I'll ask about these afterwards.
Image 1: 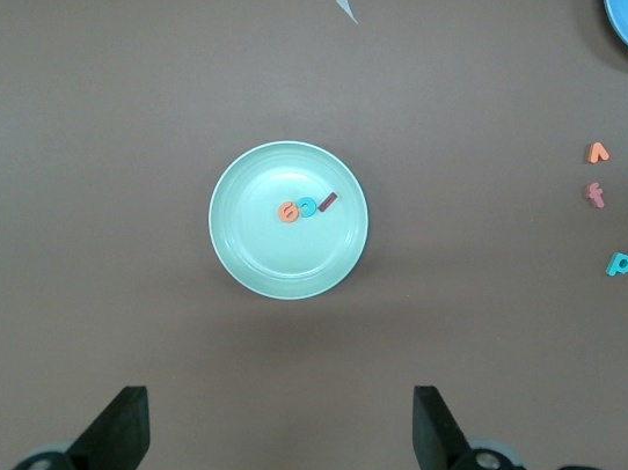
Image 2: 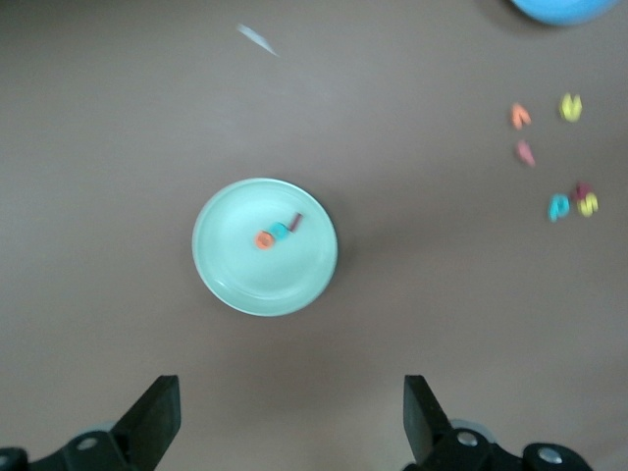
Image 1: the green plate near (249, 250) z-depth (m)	0.58
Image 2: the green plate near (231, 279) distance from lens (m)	0.55
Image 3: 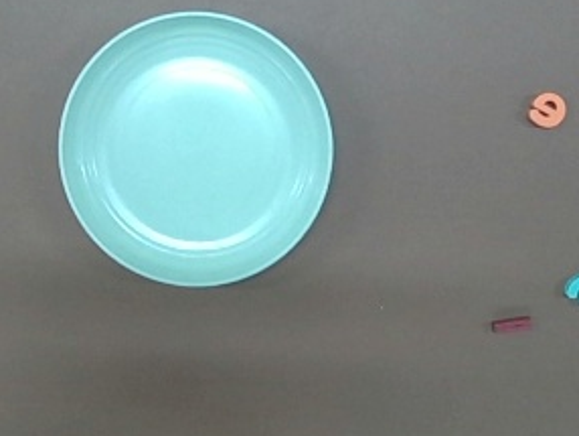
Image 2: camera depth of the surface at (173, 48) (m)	0.49
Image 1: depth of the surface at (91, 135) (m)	0.57
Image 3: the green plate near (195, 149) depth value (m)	0.58
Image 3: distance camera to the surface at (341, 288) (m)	0.61
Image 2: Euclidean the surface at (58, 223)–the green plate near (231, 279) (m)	0.25
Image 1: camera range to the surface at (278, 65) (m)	0.55
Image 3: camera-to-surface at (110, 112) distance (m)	0.56
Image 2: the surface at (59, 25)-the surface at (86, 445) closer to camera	surface at (86, 445)
